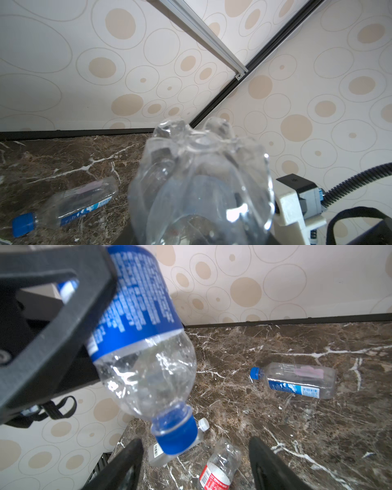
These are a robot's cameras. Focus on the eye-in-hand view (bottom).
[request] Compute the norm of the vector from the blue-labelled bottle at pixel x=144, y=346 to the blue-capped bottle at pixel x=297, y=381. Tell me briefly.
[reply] ~13 inches
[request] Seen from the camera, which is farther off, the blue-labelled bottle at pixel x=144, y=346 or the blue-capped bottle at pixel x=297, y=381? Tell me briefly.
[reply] Farther: the blue-capped bottle
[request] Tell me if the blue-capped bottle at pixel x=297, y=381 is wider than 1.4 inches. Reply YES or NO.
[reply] YES.
